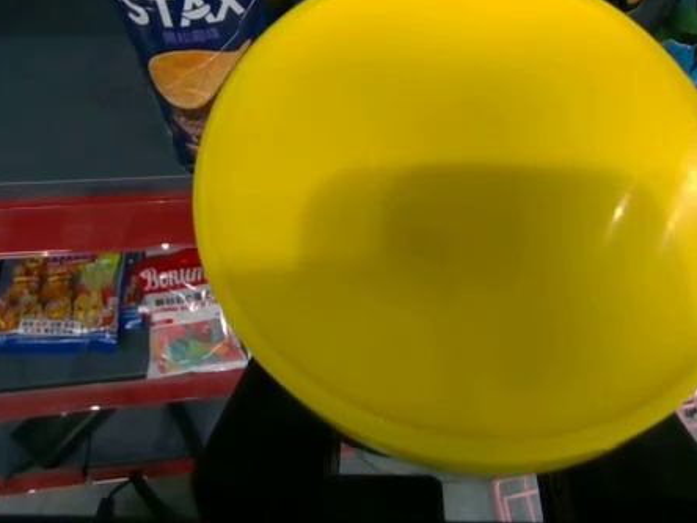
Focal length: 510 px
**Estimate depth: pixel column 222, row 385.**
approximately 73.0 centimetres

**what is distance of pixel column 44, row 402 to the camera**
approximately 71.9 centimetres

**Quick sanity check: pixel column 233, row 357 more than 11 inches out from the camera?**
yes

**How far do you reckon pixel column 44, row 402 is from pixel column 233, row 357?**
approximately 25.2 centimetres

